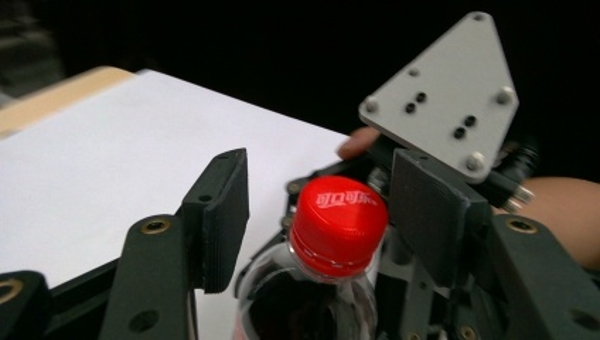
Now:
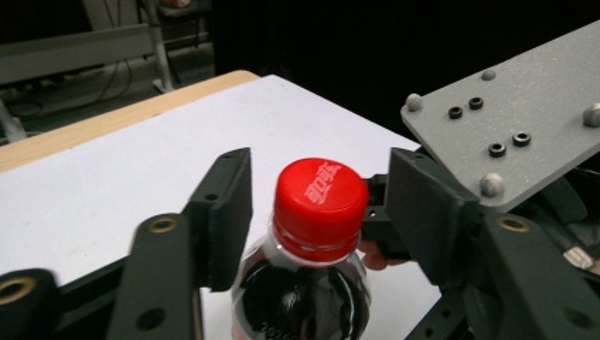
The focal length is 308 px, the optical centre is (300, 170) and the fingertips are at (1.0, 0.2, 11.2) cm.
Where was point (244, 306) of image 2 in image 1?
[250, 316]
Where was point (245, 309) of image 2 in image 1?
[252, 319]
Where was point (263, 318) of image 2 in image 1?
[274, 330]
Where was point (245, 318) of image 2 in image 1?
[252, 327]
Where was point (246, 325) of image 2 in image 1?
[253, 334]
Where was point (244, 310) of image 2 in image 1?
[250, 320]
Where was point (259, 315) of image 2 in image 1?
[269, 327]
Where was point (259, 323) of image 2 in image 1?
[268, 335]
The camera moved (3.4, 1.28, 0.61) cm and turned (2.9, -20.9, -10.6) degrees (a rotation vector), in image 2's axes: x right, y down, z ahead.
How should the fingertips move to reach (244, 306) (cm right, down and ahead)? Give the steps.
Match in image 1: (250, 316)
Lens distortion: small
Without the rotation = (250, 316) rotated by (-2.9, 20.9, 10.6) degrees = (335, 333)
Shift in x = 335 − 244 = 91 px
Pixels from centre = 335 − 300 = 35 px
Depth = (focal length × move right − pixels from centre × move ahead) ÷ shift = (308 × 3.4 − 35 × 0.61) ÷ 91 = (1047.2 − 21.35) ÷ 91 = 1025.85 ÷ 91 = 11.3 cm
Right of the camera = (x − centre x) × depth ÷ focal length = (244 − 300) × 11.3 ÷ 308 = -2.1 cm
Down from the camera = (y − centre y) × depth ÷ focal length = (306 − 170) × 11.3 ÷ 308 = 5.0 cm
Offset = (right, down, depth) − fingertips = (-2.1, 5.0, 11.3) − (1.0, 0.2, 11.2) = (-3.1, 4.8, 0.1) cm
Is that point where the fingertips would close? no
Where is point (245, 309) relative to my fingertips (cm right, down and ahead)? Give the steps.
Match in image 1: (252, 319)
Lens distortion: small
Without the rotation = (252, 319) rotated by (-2.9, 20.9, 10.6) degrees = (336, 337)
Shift in x = 336 − 245 = 91 px
Pixels from centre = 336 − 300 = 36 px
Depth = (focal length × move right − pixels from centre × move ahead) ÷ shift = (308 × 3.4 − 36 × 0.61) ÷ 91 = (1047.2 − 21.96) ÷ 91 = 1025.24 ÷ 91 = 11.3 cm
Right of the camera = (x − centre x) × depth ÷ focal length = (245 − 300) × 11.3 ÷ 308 = -2.0 cm
Down from the camera = (y − centre y) × depth ÷ focal length = (309 − 170) × 11.3 ÷ 308 = 5.1 cm
Offset = (right, down, depth) − fingertips = (-2.0, 5.1, 11.3) − (1.0, 0.2, 11.2) = (-3.0, 4.9, 0.1) cm
Is that point where the fingertips would close? no
